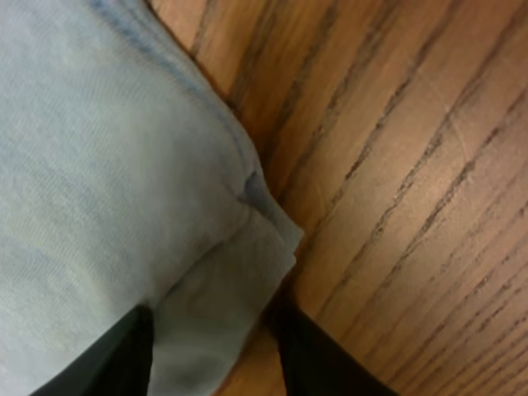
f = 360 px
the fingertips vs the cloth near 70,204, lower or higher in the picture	lower
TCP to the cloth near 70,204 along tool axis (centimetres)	0.8
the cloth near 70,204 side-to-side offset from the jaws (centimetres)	left 3.6
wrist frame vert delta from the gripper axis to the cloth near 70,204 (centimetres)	up 3.2
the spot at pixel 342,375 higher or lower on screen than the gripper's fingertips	lower
